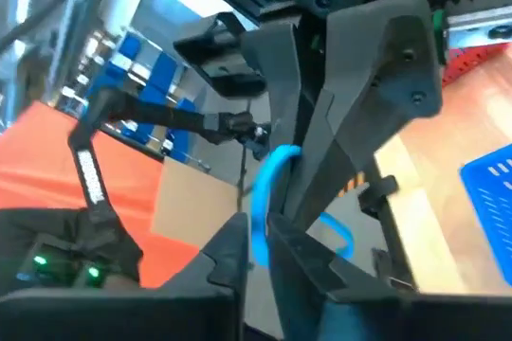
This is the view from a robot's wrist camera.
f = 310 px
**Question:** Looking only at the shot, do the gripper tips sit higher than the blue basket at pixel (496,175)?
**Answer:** No.

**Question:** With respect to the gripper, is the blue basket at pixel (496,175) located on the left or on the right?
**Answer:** Right.

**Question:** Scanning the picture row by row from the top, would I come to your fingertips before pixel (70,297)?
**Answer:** Yes.

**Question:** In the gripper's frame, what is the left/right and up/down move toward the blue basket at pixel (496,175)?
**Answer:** 229 millimeters to the right; 43 millimeters down.

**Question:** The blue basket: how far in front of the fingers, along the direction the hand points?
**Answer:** About 160 millimeters.

